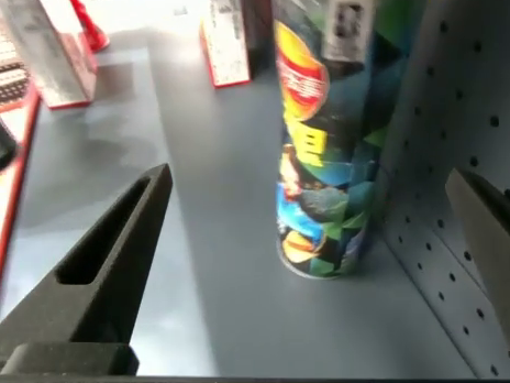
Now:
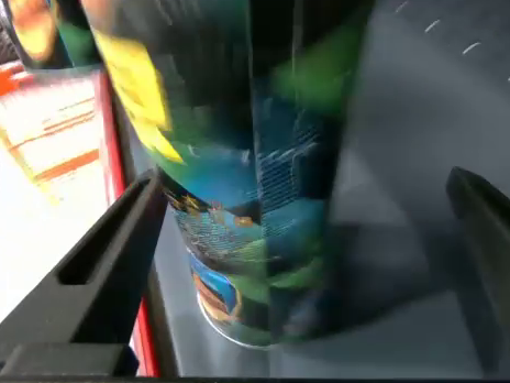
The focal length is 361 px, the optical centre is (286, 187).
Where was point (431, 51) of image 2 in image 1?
hidden
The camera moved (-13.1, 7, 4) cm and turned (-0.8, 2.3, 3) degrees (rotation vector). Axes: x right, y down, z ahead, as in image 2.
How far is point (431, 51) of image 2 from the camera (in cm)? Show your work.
Match in image 1: hidden, so can't triangulate
Depth by eye ≈ 35.0 cm
